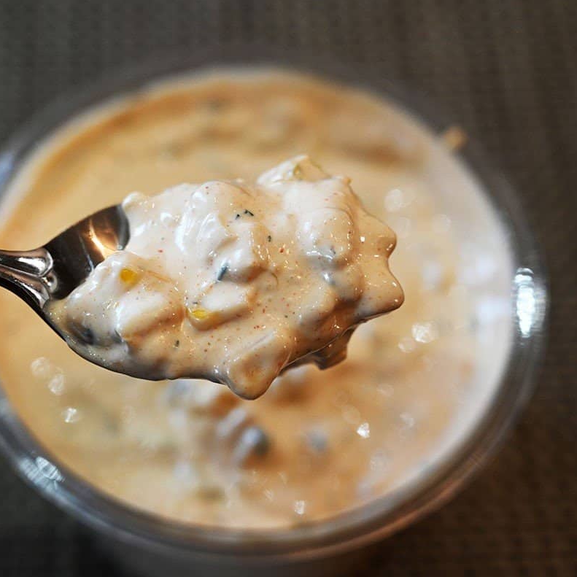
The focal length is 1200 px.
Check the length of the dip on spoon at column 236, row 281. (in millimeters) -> Looks like 49 mm.
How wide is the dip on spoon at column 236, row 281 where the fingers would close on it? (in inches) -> I'd put it at 1.2 in.
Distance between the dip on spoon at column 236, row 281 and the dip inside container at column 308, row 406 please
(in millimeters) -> Somewhere around 47 mm.
